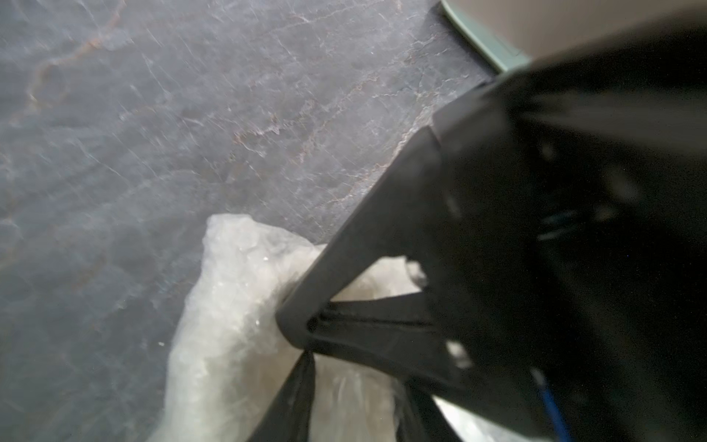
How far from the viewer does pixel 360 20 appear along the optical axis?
291 mm

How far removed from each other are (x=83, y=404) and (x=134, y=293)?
2.15 inches

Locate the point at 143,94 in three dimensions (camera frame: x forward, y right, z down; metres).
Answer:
(0.189, -0.159, -0.093)

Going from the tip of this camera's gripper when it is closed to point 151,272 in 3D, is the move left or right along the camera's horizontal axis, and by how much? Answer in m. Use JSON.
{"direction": "left", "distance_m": 0.127}

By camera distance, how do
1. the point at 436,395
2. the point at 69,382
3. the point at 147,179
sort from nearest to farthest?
the point at 436,395
the point at 69,382
the point at 147,179

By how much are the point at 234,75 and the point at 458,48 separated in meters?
0.293

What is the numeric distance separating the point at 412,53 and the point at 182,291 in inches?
13.07

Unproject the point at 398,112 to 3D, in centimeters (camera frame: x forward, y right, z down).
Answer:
(26.6, 5.1, -11.1)

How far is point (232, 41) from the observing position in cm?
22.8

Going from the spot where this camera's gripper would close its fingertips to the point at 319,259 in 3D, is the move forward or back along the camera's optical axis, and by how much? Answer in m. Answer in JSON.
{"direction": "back", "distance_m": 0.026}

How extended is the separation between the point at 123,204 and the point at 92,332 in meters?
0.073

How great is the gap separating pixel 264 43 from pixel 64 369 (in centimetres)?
26.8

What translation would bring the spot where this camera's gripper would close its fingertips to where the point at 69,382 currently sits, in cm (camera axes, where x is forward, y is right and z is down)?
(3.6, -15.1, 2.9)

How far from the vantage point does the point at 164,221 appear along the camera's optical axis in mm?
168

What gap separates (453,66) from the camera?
0.320 m

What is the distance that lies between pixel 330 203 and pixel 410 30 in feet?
0.838

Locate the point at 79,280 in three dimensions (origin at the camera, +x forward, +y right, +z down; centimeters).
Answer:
(14.5, -16.0, 3.2)

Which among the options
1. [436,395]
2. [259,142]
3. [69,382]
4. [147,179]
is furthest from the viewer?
[259,142]

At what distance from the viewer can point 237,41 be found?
9.03 inches

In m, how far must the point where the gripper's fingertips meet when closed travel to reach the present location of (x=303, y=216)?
0.124

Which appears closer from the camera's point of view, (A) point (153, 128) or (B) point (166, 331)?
(B) point (166, 331)

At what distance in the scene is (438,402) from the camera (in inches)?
3.09

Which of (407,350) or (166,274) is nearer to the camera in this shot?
(407,350)

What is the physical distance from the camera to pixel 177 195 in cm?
17.5

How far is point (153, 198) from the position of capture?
6.68 inches

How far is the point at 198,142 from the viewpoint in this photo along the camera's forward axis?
7.50 inches

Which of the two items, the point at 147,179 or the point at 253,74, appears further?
the point at 253,74
